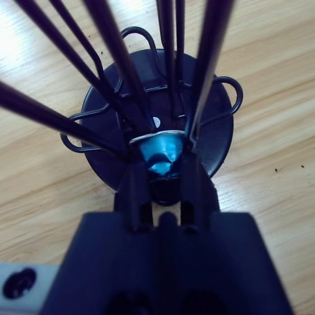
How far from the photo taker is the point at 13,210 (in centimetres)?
15.2

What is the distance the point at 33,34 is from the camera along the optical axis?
16.8 cm

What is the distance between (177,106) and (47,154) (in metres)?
0.11

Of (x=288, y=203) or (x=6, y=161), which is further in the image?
(x=6, y=161)

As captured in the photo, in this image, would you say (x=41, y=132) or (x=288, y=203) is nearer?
(x=288, y=203)

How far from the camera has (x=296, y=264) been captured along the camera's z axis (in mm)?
129

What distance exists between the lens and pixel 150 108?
0.14m

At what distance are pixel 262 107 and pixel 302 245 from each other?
0.10 meters

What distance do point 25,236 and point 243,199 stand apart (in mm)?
165

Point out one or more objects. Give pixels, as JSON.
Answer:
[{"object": "black wire capsule holder", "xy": [210, 132]}, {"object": "blue capsule", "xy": [159, 152]}]

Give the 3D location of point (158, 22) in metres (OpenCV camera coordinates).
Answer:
(0.001, -0.108, 0.160)

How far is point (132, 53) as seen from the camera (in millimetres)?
160

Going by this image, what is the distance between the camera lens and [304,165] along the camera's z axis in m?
0.14

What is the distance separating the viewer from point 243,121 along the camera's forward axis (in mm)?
145

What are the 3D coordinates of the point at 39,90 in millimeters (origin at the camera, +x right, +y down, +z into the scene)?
(-94, -53, 162)

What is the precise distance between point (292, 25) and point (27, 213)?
25.2cm

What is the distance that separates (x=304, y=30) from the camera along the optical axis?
14.9cm
